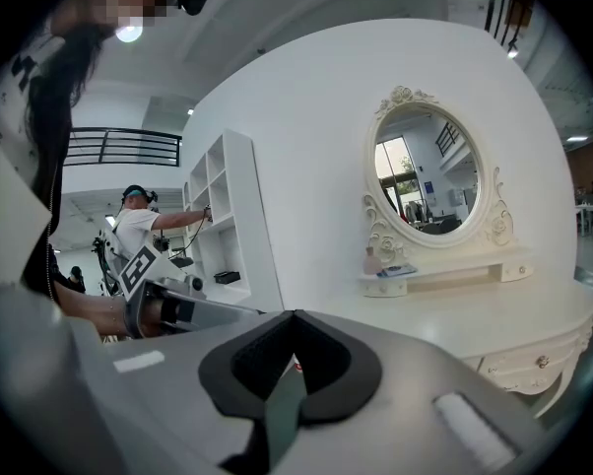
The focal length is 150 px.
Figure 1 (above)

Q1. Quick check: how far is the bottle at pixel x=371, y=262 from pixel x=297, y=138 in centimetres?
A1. 81.6 centimetres.

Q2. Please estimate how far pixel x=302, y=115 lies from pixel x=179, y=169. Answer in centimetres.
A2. 302.5 centimetres.

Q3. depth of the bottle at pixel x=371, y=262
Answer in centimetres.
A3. 54.4 centimetres.

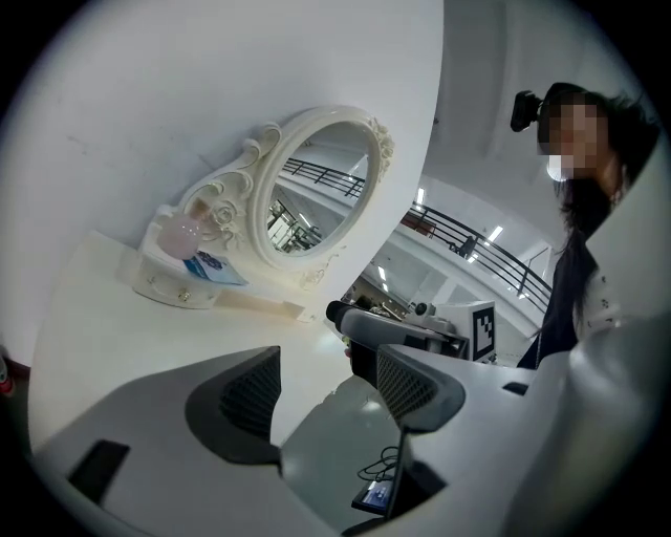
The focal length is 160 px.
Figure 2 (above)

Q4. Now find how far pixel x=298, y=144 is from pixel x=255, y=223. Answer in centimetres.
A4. 23.1 centimetres.

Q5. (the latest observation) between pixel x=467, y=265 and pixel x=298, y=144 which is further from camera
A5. Pixel x=467, y=265.

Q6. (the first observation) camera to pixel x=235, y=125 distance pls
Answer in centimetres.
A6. 118.9 centimetres.

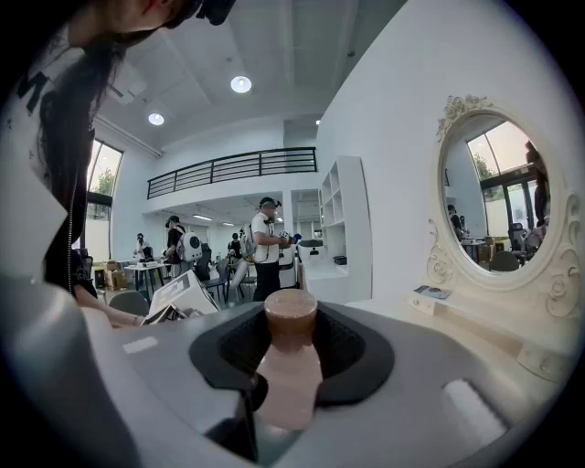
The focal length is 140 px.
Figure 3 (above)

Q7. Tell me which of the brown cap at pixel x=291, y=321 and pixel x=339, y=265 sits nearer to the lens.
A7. The brown cap at pixel x=291, y=321.

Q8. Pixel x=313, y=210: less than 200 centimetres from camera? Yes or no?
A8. No.

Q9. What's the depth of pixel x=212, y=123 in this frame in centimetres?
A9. 350.2 centimetres.

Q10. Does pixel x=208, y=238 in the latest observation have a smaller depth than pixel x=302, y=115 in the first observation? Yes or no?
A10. No.

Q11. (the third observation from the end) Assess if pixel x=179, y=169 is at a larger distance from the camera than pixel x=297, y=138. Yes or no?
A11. Yes.

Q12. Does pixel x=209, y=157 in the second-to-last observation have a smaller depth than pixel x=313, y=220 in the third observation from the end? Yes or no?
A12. Yes.

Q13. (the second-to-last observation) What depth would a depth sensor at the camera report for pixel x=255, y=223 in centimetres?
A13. 38.1 centimetres.

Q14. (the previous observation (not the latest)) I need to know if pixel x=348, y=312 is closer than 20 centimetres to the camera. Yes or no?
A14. Yes.

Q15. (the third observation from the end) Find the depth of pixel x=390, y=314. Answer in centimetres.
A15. 46.8 centimetres.

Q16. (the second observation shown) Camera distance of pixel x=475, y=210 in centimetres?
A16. 357.0 centimetres.

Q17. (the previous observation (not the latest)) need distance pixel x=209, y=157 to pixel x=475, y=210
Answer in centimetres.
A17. 571.4 centimetres.

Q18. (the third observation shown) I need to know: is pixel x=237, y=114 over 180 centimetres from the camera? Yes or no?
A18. Yes.

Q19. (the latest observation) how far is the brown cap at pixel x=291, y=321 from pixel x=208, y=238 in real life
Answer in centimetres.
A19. 649.5 centimetres.

